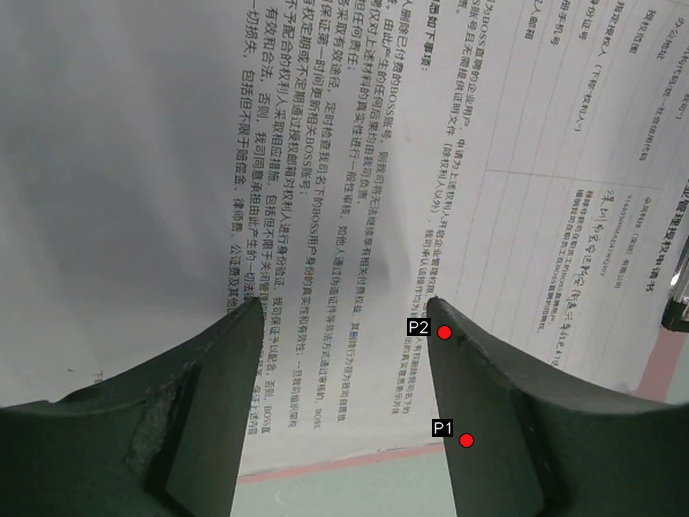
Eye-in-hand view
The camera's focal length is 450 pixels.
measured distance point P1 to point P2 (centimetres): 3.0
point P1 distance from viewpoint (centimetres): 10.3
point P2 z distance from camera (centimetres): 12.4
